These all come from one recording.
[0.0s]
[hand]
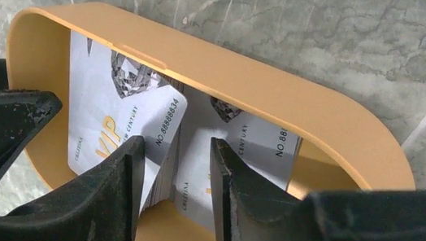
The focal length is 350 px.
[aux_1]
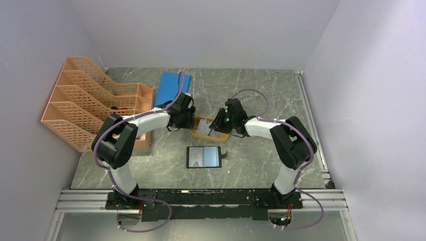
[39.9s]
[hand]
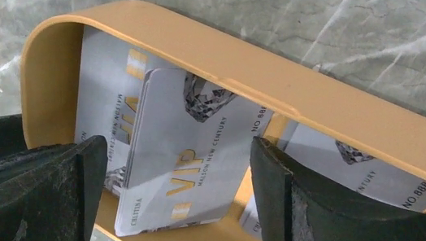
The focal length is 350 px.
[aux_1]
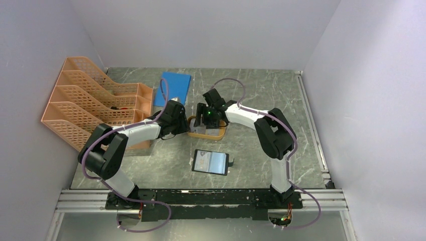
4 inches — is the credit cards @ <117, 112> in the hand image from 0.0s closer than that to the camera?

No.

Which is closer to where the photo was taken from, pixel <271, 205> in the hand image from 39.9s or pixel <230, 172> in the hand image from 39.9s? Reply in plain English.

Pixel <271, 205> in the hand image from 39.9s, I think.

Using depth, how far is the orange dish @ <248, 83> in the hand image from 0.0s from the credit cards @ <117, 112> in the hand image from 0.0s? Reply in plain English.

They're about 2.7 inches apart.

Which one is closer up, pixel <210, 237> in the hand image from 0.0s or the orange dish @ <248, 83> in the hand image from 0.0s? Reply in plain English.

It looks like the orange dish @ <248, 83> in the hand image from 0.0s is nearer.

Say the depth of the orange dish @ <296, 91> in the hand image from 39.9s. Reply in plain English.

The orange dish @ <296, 91> in the hand image from 39.9s sits about 4.4 inches away.

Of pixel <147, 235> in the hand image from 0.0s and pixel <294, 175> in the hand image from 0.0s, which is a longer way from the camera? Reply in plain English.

The farther one is pixel <147, 235> in the hand image from 0.0s.

